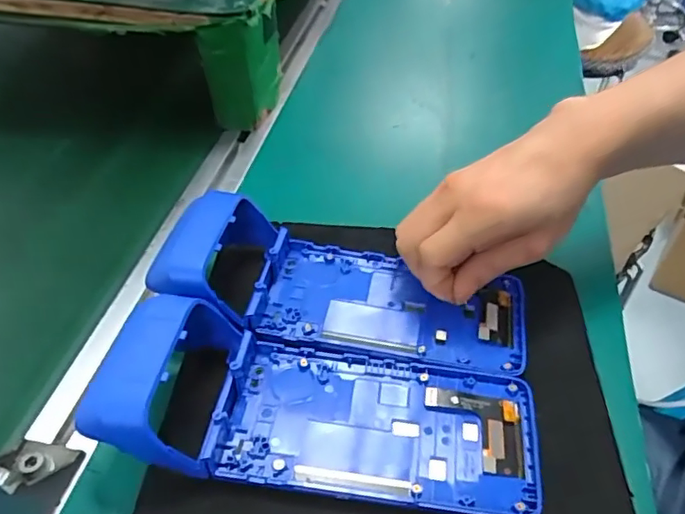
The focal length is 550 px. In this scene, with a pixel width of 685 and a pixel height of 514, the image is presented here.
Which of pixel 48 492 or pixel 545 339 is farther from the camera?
pixel 545 339

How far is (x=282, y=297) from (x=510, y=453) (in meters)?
0.165

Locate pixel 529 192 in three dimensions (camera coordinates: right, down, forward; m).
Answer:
(0.104, -0.036, 0.304)

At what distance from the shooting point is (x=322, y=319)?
0.346m

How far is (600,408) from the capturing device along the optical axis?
0.312 m

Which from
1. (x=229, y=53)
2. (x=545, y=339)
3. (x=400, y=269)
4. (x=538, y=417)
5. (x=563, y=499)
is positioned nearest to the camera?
(x=563, y=499)

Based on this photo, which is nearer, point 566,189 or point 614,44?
point 566,189

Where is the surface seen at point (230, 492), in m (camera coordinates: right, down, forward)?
(-0.056, 0.117, 0.276)

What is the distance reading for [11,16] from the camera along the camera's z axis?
487mm

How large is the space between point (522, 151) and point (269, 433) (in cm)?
21.5

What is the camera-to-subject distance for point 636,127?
321 millimetres

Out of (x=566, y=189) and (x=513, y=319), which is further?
(x=513, y=319)

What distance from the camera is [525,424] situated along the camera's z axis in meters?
0.299

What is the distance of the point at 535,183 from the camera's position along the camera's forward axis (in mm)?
308

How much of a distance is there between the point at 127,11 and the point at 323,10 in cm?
35.1

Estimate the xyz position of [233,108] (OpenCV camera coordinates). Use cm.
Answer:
(-9.8, -13.4, 51.5)

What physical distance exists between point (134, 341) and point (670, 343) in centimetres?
133.5

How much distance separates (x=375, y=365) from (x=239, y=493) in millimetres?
100

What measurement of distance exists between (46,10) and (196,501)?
41.5 cm

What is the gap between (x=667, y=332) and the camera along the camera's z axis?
1.279 m

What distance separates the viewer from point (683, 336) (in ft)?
4.154

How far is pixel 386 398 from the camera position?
1.007 ft

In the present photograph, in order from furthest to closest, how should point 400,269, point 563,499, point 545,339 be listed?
point 400,269 → point 545,339 → point 563,499
